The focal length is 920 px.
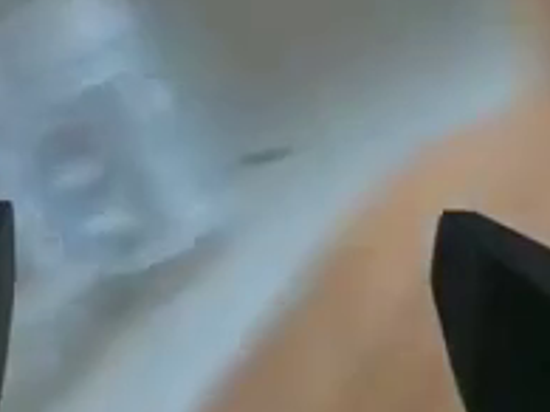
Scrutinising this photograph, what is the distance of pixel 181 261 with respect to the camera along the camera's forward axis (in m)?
0.23

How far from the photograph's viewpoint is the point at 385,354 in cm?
28.0

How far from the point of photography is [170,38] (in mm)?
243

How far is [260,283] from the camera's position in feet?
0.62

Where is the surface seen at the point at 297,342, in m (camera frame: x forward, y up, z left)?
(0.260, -0.037, -0.005)

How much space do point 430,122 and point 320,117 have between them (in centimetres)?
3.3

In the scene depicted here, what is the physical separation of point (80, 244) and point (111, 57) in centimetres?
4.3

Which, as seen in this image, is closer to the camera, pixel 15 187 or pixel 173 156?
pixel 15 187

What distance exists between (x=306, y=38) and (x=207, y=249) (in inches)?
2.33

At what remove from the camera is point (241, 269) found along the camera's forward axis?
0.20m

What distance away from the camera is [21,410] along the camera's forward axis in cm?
20.0

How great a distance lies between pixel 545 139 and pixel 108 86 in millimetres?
202

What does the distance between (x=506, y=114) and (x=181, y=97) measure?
149mm

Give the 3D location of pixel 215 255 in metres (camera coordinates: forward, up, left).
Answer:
(0.222, -0.011, 0.015)

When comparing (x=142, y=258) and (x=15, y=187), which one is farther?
(x=142, y=258)

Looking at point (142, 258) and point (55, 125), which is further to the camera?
point (142, 258)

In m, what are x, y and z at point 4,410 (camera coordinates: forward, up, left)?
(0.198, -0.044, 0.059)

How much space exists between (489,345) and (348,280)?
0.581 feet

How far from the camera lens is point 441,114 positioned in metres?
0.21

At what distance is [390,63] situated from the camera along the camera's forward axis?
0.22 metres

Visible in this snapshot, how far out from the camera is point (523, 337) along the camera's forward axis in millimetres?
92
